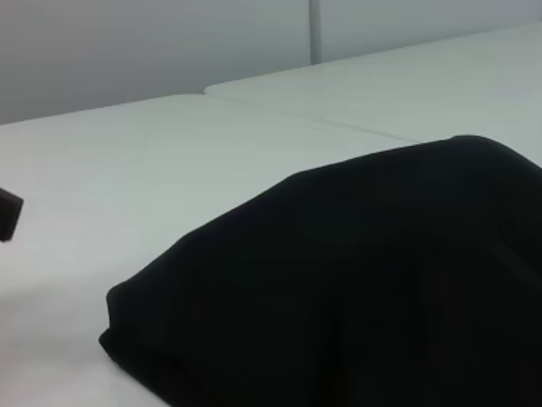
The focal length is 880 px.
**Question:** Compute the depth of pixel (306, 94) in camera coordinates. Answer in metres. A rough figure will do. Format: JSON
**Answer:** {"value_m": 0.84}

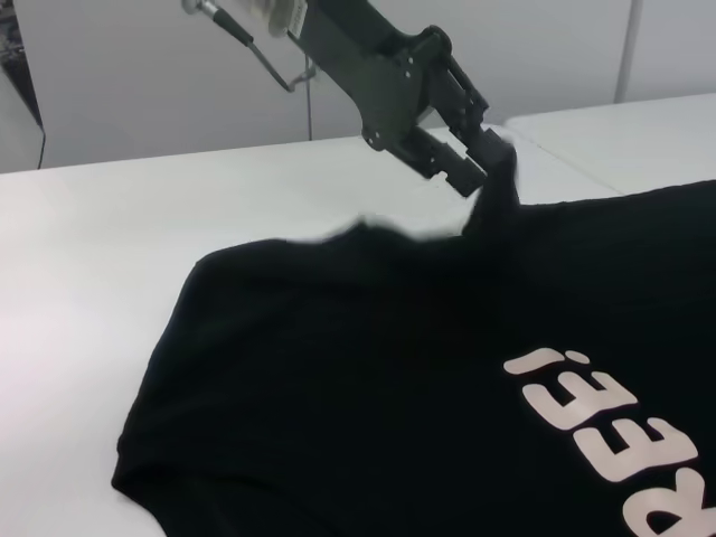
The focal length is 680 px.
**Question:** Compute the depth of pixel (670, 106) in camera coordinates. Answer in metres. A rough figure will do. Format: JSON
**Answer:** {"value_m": 0.83}

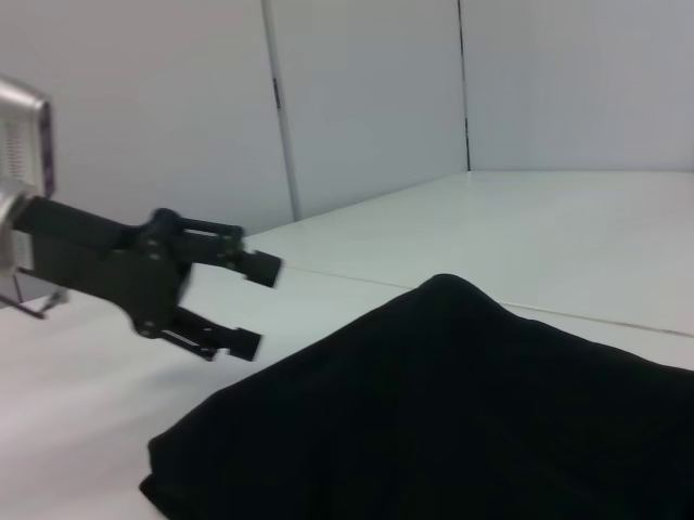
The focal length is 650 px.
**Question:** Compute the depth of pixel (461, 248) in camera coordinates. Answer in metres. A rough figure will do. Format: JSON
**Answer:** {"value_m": 0.72}

